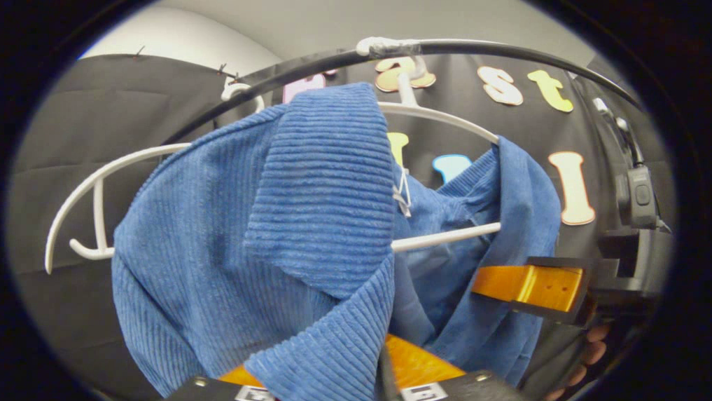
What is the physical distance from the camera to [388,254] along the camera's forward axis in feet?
0.29

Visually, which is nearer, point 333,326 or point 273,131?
point 333,326

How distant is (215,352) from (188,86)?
1.28 metres

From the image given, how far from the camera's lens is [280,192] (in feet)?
0.29

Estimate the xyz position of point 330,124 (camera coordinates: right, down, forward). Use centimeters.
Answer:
(-1.1, -4.0, 9.7)

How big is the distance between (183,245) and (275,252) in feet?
0.18

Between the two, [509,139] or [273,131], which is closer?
[273,131]

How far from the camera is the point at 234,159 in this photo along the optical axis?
10.0 centimetres

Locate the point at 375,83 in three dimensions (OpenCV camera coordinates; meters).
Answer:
(0.090, -0.554, 0.816)

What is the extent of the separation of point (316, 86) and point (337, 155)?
0.95m

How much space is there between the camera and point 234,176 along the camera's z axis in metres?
0.10

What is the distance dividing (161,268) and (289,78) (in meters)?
0.22

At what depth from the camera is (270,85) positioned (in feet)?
0.66

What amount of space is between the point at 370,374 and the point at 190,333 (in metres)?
0.11

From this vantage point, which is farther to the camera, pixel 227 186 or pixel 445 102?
pixel 445 102

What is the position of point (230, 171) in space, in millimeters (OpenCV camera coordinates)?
(-62, -18, 99)

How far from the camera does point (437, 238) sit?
0.417 ft

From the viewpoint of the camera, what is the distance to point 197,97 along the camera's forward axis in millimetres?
812

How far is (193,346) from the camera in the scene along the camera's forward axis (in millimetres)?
80

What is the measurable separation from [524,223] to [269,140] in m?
0.18

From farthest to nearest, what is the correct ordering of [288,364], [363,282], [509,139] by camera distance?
1. [509,139]
2. [363,282]
3. [288,364]

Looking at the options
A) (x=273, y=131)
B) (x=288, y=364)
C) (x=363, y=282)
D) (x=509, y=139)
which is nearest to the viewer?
(x=288, y=364)

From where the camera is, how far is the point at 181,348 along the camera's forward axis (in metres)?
0.07
